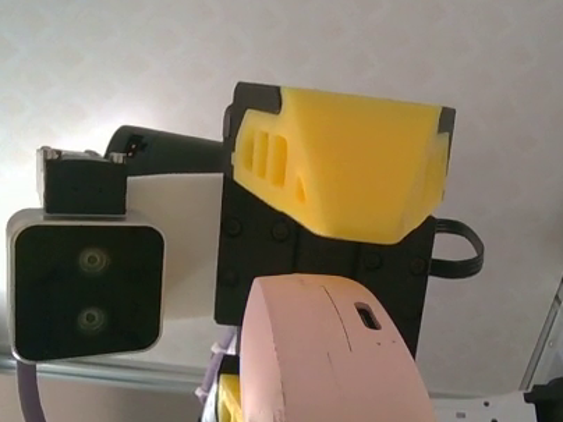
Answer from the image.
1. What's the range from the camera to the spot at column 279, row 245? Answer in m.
0.189 meters
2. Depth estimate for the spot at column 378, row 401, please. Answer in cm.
7.6 centimeters
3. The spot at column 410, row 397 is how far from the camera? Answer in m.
0.078 meters
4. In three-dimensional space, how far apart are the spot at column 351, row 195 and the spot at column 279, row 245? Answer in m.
0.093 meters
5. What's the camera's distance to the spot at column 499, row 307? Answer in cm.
77.9 centimeters
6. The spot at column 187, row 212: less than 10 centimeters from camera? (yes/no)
No
